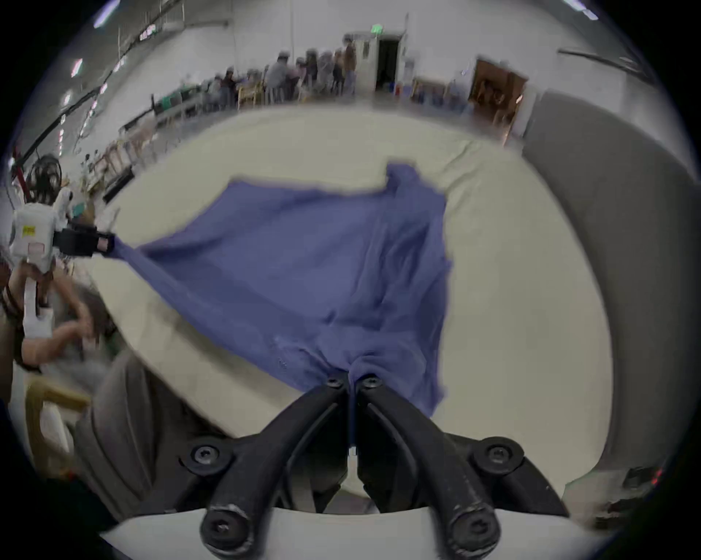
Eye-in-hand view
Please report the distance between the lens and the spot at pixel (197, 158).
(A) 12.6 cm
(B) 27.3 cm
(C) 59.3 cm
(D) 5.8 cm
C
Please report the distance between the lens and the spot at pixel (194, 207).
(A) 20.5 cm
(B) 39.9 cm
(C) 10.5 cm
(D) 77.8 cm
B
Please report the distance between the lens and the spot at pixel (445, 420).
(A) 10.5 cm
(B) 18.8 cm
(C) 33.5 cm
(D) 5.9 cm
B
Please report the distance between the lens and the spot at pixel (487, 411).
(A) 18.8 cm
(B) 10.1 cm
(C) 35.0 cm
A
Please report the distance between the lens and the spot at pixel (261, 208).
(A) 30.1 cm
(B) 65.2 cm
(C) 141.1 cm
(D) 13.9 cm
A
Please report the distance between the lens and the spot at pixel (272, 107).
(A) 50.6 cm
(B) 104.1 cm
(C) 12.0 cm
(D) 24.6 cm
B
